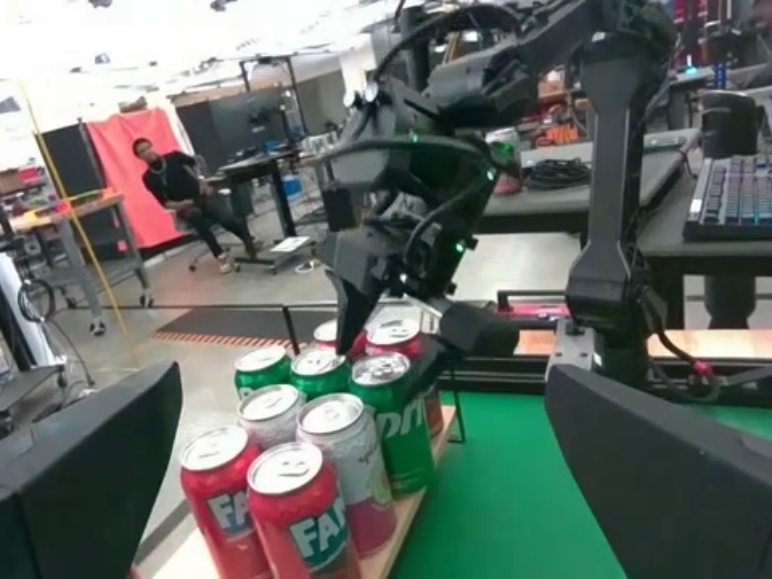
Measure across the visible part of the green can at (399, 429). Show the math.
Physical span ≈ 12.7 cm
Edge pixels: (373, 356), (420, 488)
Apparent span = sqrt((420 - 373)^2 + (488 - 356)^2) = 140 px
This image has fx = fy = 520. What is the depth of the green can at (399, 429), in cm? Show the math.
Distance from the camera = focal length * physical span / apparent span = 520 * 12.7 / 140 = 47.2 cm
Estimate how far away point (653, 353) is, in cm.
64.2
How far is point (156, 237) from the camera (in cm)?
557.1
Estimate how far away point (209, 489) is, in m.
0.381
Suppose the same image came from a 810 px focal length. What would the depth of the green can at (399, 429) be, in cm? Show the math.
Distance from the camera = focal length * physical span / apparent span = 810 * 12.7 / 140 = 73.5 cm
